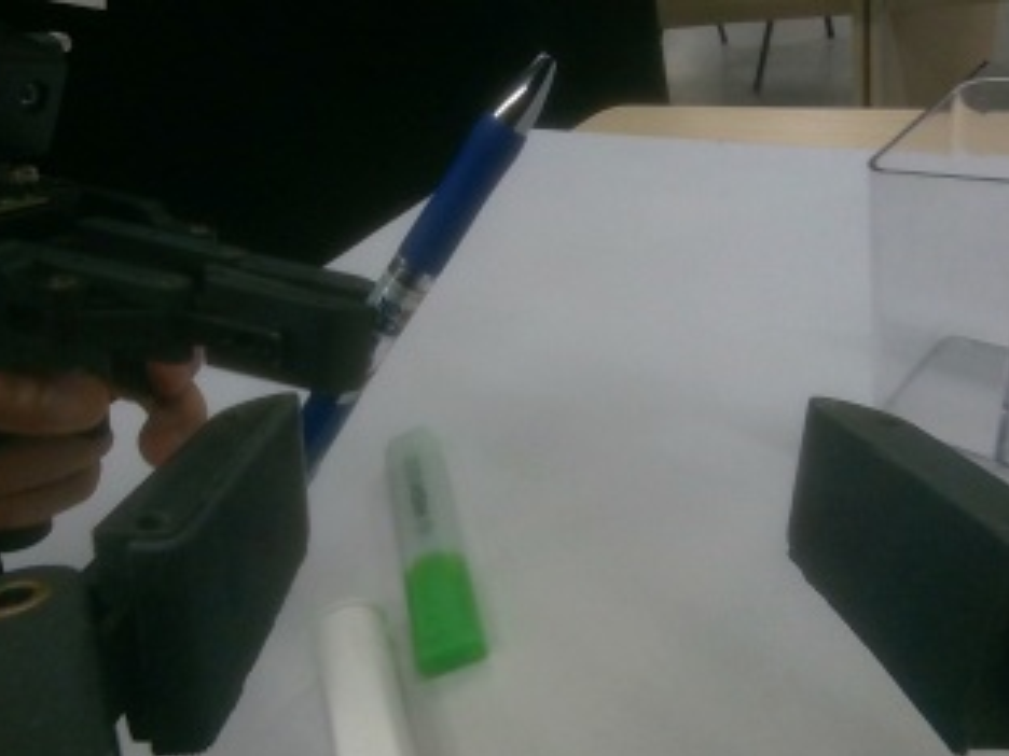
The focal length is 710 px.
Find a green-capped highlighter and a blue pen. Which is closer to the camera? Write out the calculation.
Green-capped highlighter: at (444, 615), depth ~ 24.0 cm
Blue pen: at (486, 153), depth ~ 15.5 cm
Compare the depths: 15.5 < 24.0
Closer: blue pen
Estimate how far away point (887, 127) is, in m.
0.462
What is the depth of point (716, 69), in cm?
242.4
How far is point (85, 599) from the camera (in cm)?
6.1
